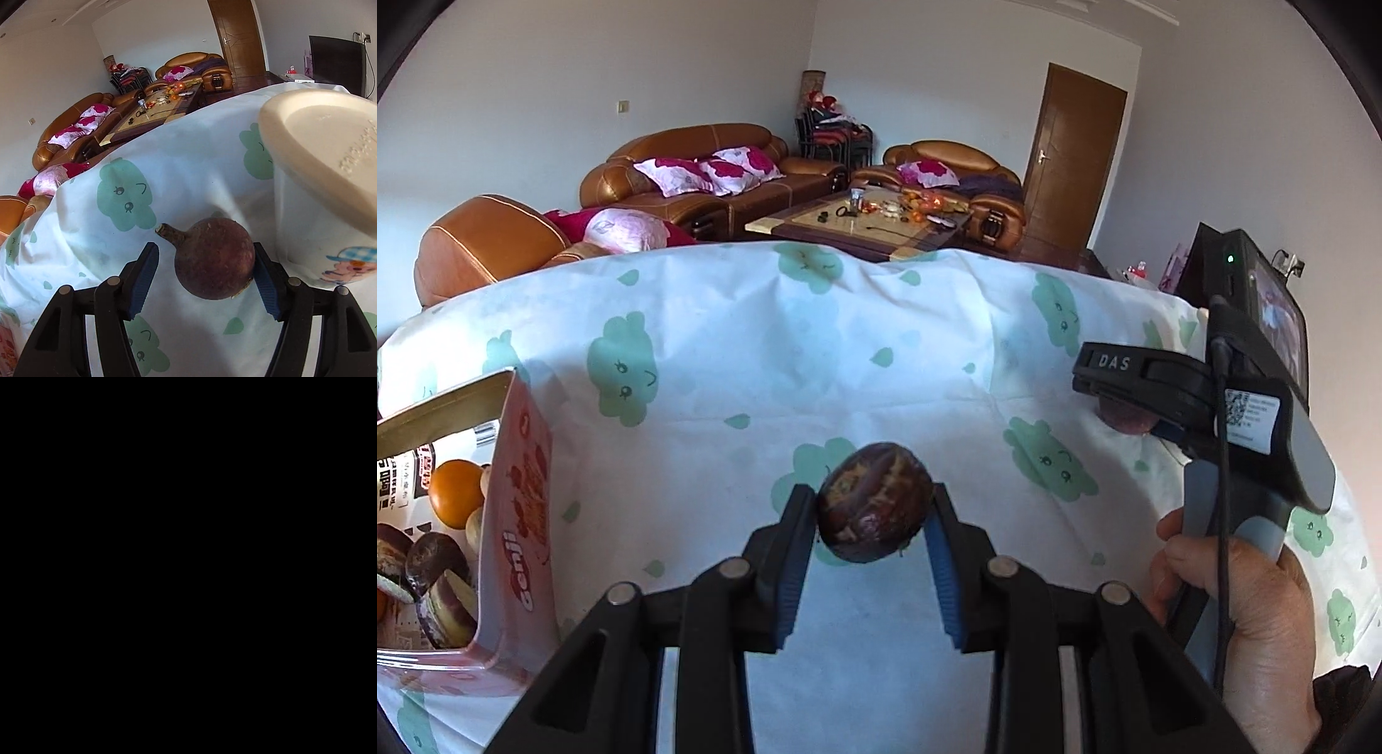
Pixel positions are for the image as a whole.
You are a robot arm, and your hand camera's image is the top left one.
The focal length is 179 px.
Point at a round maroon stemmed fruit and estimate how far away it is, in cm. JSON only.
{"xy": [215, 260], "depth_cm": 8.9}
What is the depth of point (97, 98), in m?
2.437
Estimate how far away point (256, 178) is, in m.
0.139
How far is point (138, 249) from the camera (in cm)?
13.7
